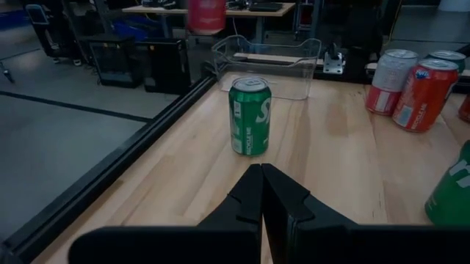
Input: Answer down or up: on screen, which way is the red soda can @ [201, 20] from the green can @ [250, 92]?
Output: up
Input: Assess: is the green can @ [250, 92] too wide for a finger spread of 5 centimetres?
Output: yes
